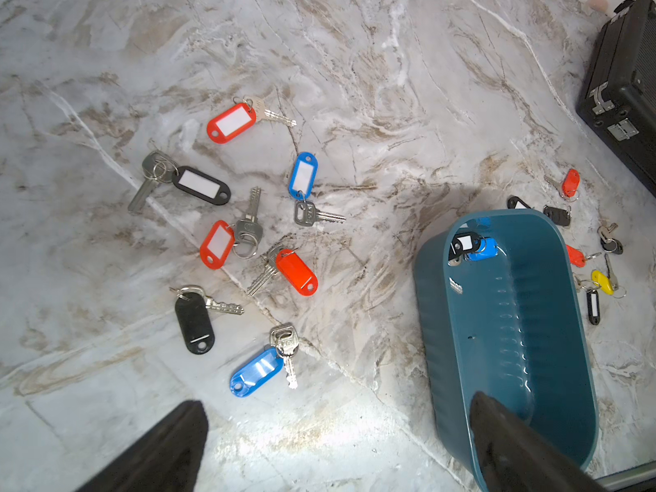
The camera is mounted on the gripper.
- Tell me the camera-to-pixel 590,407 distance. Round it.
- Around 26cm.
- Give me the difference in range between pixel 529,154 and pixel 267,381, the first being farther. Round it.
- Around 14cm.
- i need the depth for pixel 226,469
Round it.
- Around 22cm.
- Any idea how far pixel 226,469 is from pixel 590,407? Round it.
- Around 35cm.
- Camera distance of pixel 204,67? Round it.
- Around 27cm.
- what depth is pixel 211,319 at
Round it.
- Around 24cm.
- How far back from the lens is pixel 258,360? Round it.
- Around 24cm.
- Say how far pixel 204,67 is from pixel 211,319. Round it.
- Around 22cm.
